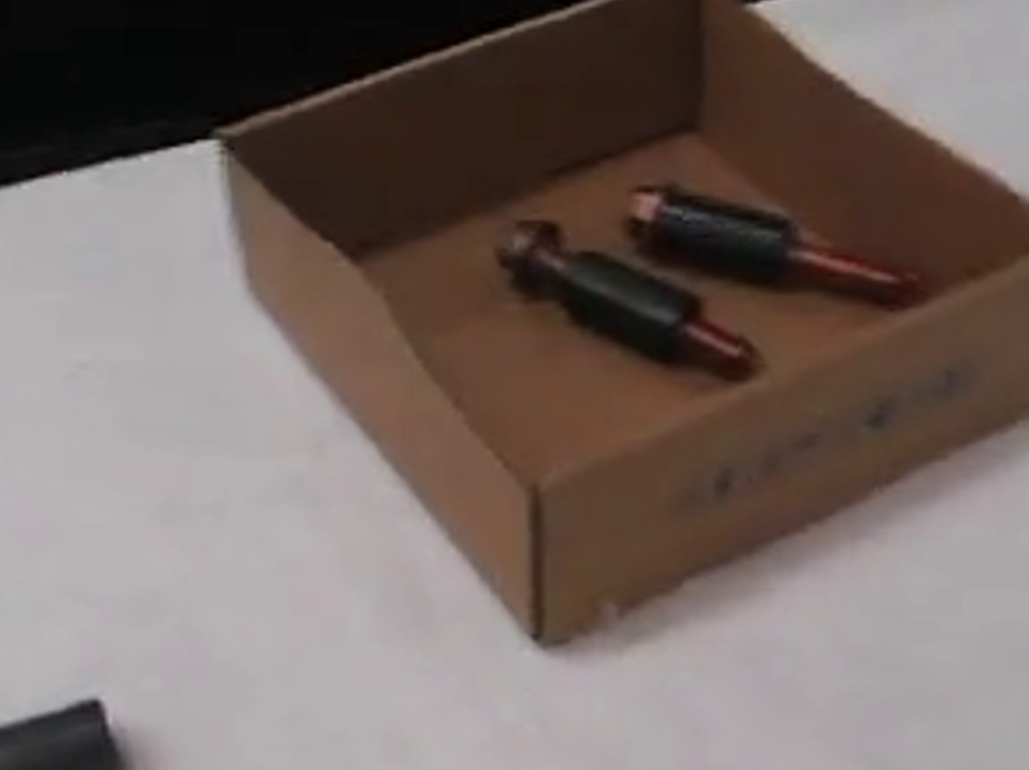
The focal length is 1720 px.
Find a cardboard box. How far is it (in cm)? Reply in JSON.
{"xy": [586, 470], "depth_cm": 35.1}
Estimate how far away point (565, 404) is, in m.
0.423
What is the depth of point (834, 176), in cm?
45.4
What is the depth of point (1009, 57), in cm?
52.5
